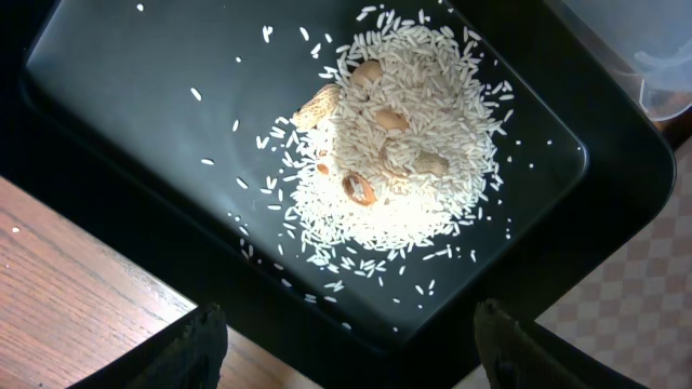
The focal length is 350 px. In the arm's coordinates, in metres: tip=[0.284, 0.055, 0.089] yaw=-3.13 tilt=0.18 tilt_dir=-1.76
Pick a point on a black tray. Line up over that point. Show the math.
Black tray: at (143, 211)
Spot straight below the gripper: (340, 210)
Error right in the image ≈ -0.099 m
Error up in the image ≈ 0.002 m
Image right, in the arm's axes = (cos(yaw), sin(yaw)) = (cos(-3.13), sin(-3.13)) = (-1.000, -0.012)
Image up, in the arm's axes = (-sin(yaw), cos(yaw)) = (0.012, -1.000)
Move = error right · image right + error up · image up = -0.099 · (-1.000, -0.012) + 0.002 · (0.012, -1.000) = (0.099, -0.001) m
Goal = tip + move = (0.284, 0.055) + (0.099, -0.001) = (0.383, 0.054) m
Length of the move = √(0.099² + (-0.001)²) = 0.099 m
Already lined up (within 0.02 m)? 0.099 ≥ 0.02, so no
